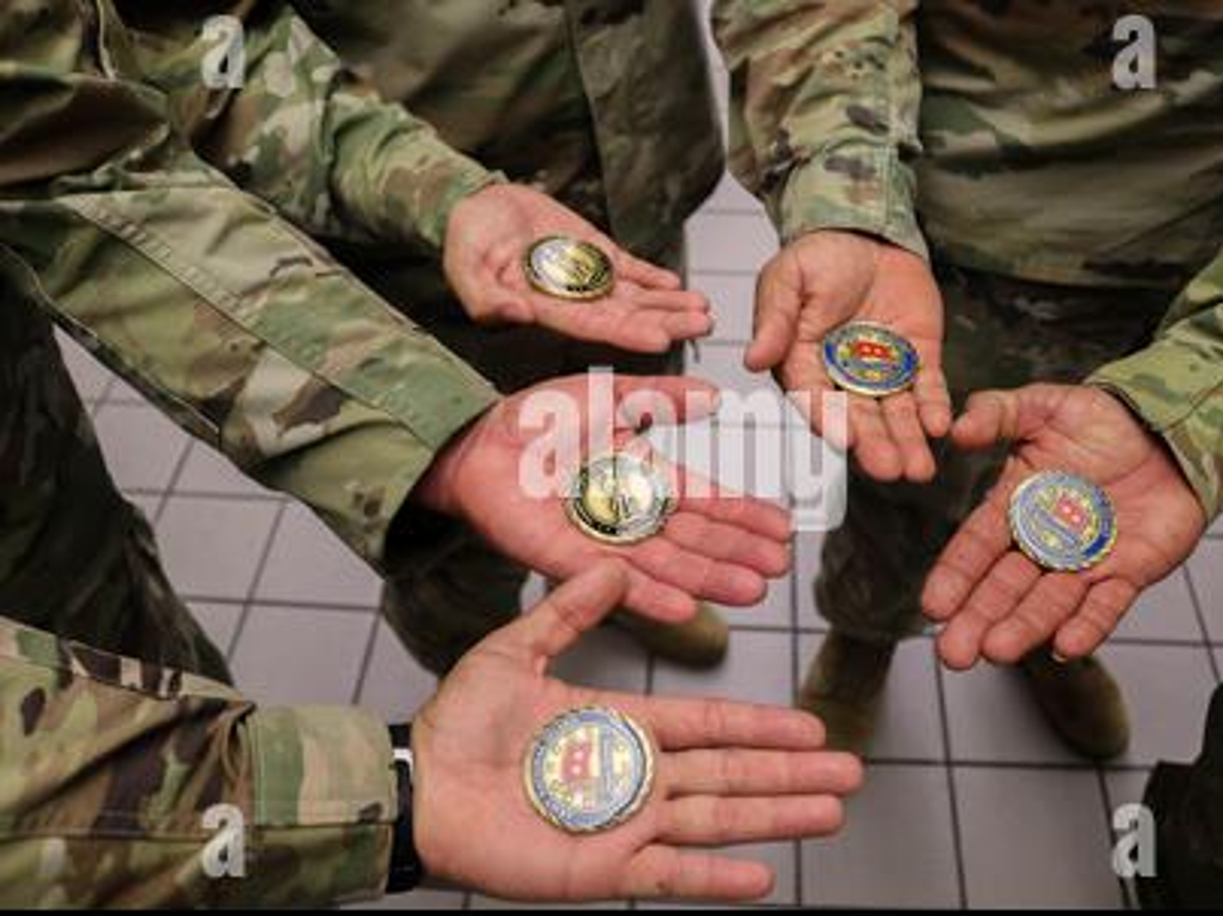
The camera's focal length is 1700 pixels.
**Camera-to-blue challenge coin seen at (590, 768) range?
1) 0.651 meters 2) 0.443 meters 3) 0.956 meters 4) 1.406 meters**
1)

**Next, the distance between the black wristwatch seen at (405, 814) and the blue challenge coin seen at (590, 768).
1) 0.018 meters 2) 0.036 meters 3) 0.072 meters**
3)

**Find the depth of the point at (432, 762).
1) 0.321 meters 2) 0.650 meters 3) 0.927 meters 4) 0.457 meters**
2)

**For this image, determine the depth of the black wristwatch seen at (405, 814).
1) 0.639 meters 2) 2.721 meters 3) 1.319 meters 4) 5.614 meters**
1)

**distance from camera to the uniform cuff seen at (320, 805)?
1) 0.626 meters 2) 3.914 meters 3) 2.125 meters 4) 1.154 meters**
1)

**How far away does the point at (19, 410) sit from the point where this was shot?
1) 0.729 meters 2) 0.338 meters**
1)

**farther from camera: the point at (456, 247) or the point at (614, 711)?
1) the point at (614, 711) 2) the point at (456, 247)**
2)

**What's the straight distance from the point at (19, 410) over to the uniform cuff seen at (320, 805)?
1) 0.146 meters 2) 0.382 meters 3) 0.236 meters 4) 0.617 meters**
3)

